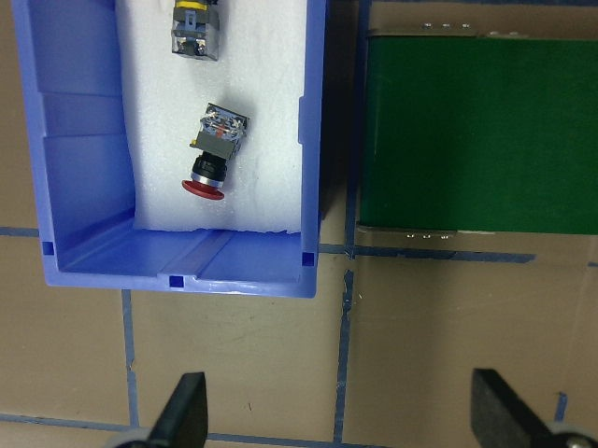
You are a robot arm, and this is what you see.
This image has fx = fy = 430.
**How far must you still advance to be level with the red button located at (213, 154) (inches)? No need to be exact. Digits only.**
9

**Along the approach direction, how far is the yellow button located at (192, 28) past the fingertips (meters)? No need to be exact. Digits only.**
0.20

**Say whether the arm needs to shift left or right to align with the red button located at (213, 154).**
left

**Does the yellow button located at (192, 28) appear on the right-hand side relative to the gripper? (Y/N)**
N

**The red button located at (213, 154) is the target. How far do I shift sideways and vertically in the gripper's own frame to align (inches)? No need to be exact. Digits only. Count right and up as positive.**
(-3, 4)

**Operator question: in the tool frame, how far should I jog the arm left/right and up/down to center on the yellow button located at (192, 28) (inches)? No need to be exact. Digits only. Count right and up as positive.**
(-4, 8)

